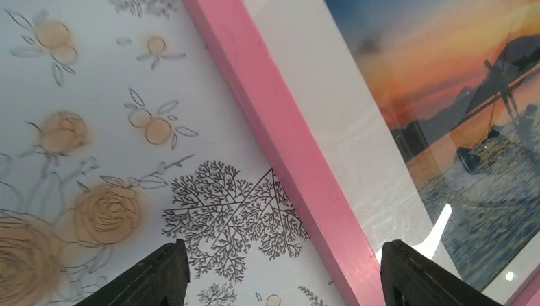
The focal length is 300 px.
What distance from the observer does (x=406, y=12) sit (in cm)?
18.7

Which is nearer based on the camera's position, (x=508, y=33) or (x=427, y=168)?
(x=427, y=168)

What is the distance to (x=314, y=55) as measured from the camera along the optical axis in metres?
0.166

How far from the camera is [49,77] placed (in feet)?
0.430

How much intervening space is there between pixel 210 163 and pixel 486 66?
200 millimetres

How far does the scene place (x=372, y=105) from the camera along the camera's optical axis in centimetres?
17.2

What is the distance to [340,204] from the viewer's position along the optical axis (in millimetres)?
150

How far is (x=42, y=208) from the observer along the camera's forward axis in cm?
12.6

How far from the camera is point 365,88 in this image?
0.172m

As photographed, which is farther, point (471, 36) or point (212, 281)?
point (471, 36)

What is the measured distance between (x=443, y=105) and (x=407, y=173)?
0.054 meters

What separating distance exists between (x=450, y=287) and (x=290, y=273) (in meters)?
0.105

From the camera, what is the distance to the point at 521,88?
0.690ft

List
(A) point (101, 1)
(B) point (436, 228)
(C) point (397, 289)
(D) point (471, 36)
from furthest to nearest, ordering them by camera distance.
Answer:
(D) point (471, 36) > (B) point (436, 228) > (A) point (101, 1) > (C) point (397, 289)

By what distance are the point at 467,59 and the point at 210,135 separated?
18.0cm

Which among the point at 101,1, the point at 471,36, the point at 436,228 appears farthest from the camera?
the point at 471,36

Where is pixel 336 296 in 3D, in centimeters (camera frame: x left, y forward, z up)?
(-3.7, 16.2, -7.9)

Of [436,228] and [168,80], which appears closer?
[168,80]

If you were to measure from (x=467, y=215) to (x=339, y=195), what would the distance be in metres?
0.099

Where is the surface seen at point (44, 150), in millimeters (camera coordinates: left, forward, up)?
(96, 128, 1)

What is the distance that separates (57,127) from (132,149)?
31 mm

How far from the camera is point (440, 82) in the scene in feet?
0.616

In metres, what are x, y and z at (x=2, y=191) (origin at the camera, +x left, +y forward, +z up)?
(0.109, 0.123, -0.016)
